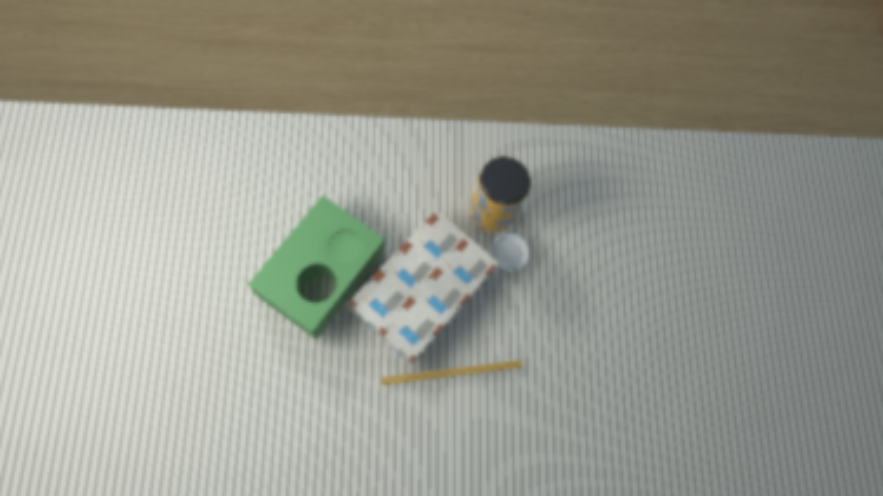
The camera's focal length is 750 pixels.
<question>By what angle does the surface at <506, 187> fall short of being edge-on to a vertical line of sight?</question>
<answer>Approx. 88°.</answer>
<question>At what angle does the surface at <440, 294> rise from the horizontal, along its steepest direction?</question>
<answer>Approx. 0°.</answer>
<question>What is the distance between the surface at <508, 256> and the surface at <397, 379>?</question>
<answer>Approx. 222 mm.</answer>
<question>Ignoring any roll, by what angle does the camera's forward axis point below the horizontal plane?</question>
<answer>Approx. 74°.</answer>
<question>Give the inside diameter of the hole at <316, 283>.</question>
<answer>Approx. 50 mm.</answer>
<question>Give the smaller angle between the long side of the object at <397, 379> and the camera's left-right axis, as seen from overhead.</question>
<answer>Approx. 7°.</answer>
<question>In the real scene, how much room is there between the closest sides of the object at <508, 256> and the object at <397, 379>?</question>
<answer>Approx. 118 mm.</answer>
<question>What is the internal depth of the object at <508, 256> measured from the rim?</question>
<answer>Approx. 11 mm.</answer>
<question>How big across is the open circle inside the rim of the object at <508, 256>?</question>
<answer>Approx. 49 mm.</answer>
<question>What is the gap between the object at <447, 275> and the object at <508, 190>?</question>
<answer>Approx. 32 mm.</answer>
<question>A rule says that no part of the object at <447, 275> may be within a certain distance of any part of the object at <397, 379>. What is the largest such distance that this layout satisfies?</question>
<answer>Approx. 10 mm.</answer>
